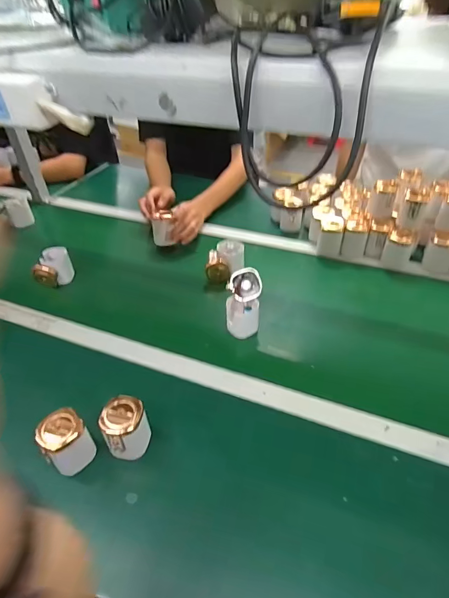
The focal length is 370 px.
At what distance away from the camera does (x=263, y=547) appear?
18.90 inches

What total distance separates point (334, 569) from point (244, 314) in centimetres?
38.7

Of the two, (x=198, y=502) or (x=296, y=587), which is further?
(x=198, y=502)

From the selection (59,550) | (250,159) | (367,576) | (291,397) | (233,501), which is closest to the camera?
(59,550)

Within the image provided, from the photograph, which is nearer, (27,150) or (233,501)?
(233,501)

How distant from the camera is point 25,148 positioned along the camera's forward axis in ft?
3.367

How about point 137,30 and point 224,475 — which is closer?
point 137,30

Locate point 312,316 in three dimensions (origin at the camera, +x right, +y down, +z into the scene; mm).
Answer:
(223, 45, 932)

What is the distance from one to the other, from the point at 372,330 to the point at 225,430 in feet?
1.744

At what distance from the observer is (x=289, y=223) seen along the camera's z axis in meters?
0.947

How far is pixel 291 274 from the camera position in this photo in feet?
2.995

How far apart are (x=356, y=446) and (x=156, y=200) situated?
2.410 ft

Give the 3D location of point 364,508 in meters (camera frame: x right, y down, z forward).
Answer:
(0.174, 0.261, 0.459)

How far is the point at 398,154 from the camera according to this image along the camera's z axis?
3.831 feet

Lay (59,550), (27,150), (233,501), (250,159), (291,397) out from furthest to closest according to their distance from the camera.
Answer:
(27,150) > (291,397) > (233,501) > (250,159) > (59,550)

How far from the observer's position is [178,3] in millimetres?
385

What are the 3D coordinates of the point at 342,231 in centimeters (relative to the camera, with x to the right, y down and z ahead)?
(27.1, -15.4, 84.5)

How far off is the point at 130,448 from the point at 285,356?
1.703 feet

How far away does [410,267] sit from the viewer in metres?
0.838

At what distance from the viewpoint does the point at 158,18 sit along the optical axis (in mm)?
395

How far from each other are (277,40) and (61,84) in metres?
0.285

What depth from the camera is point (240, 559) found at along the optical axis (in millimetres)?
479

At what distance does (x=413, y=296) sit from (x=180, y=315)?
566 mm
